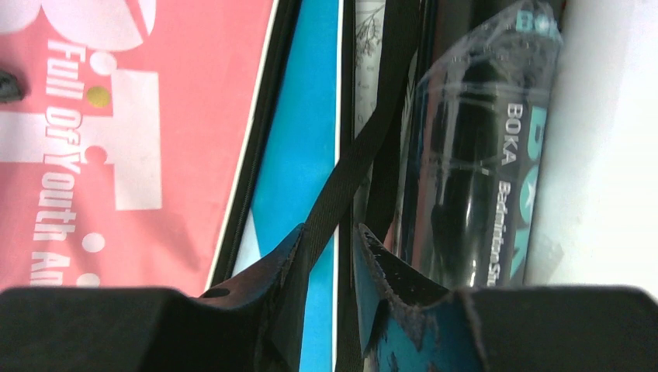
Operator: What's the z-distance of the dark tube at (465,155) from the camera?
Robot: Approximately 15.7 centimeters
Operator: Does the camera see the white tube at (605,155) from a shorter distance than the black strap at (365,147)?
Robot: Yes
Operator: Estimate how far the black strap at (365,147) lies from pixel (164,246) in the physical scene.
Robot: Approximately 15.0 centimeters
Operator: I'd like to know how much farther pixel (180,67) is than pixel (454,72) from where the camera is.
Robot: Approximately 5.4 centimeters
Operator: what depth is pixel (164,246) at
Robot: Approximately 22.7 centimeters
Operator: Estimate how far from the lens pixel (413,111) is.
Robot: Approximately 17.9 centimeters
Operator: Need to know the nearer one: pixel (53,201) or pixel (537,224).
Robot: Pixel (537,224)
